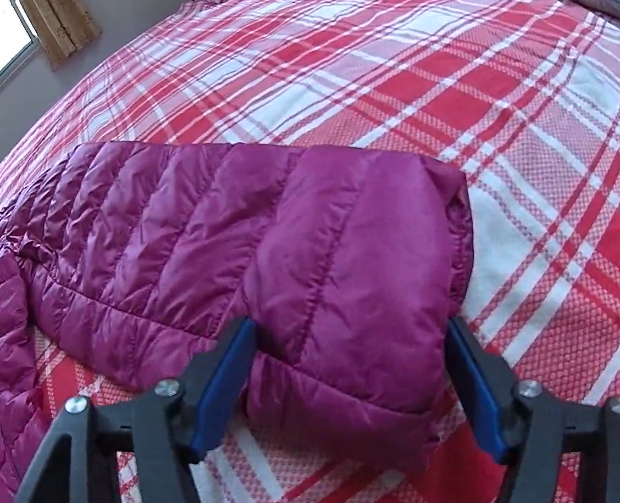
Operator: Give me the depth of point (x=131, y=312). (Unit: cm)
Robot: 14.3 cm
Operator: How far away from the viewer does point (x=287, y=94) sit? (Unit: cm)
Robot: 22.5 cm
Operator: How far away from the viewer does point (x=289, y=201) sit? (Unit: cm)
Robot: 13.5 cm
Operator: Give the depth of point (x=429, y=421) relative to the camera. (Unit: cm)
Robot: 8.0 cm
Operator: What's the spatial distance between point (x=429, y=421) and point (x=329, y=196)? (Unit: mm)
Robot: 85 mm
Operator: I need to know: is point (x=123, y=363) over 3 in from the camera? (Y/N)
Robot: Y
